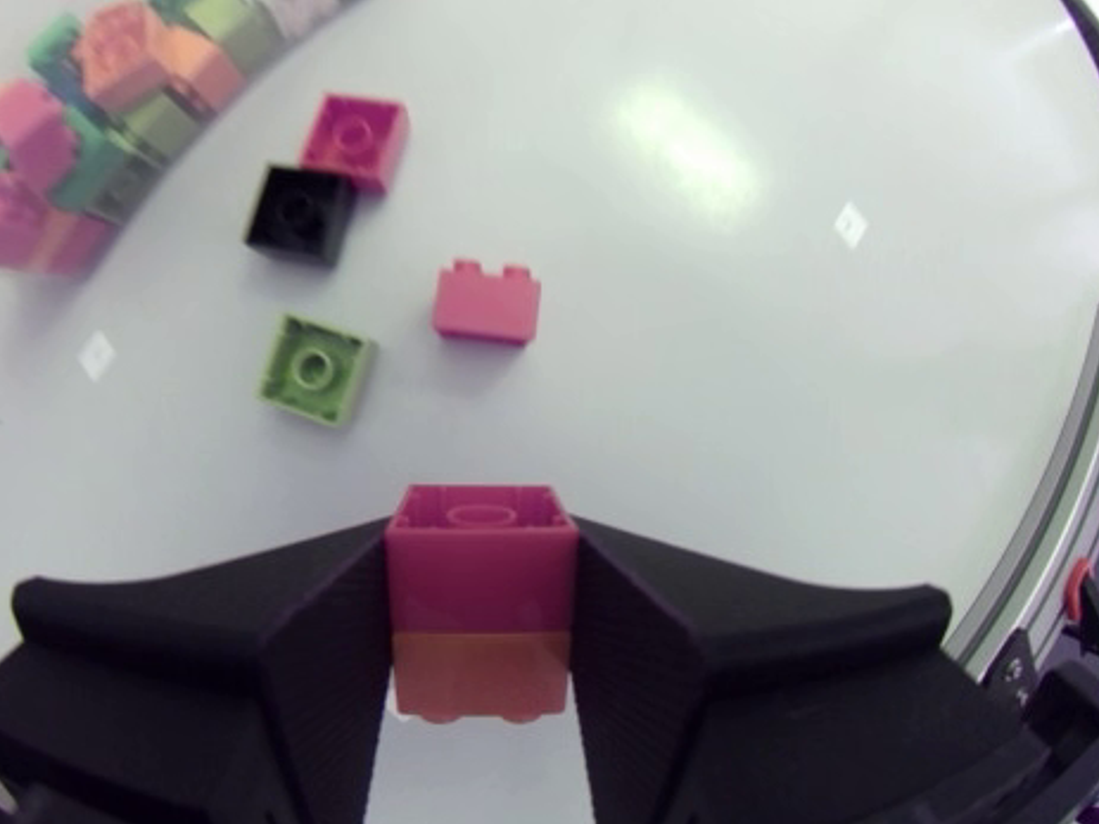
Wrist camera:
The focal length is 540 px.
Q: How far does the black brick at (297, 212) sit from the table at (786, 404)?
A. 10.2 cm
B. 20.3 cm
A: B
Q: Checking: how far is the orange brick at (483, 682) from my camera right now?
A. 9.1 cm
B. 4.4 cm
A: A
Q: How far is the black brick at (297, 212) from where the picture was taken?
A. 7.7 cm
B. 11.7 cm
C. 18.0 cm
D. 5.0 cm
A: C
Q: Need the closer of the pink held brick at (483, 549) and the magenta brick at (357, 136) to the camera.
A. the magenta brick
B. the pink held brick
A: B
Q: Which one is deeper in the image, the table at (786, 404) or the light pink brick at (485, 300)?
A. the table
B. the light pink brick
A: A
